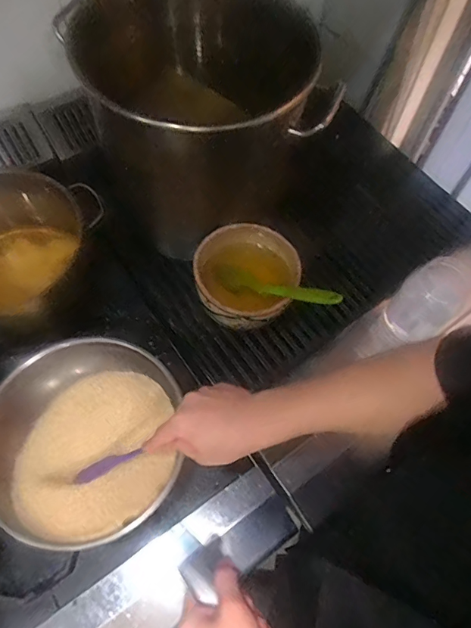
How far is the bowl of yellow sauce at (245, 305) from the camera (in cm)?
65.9
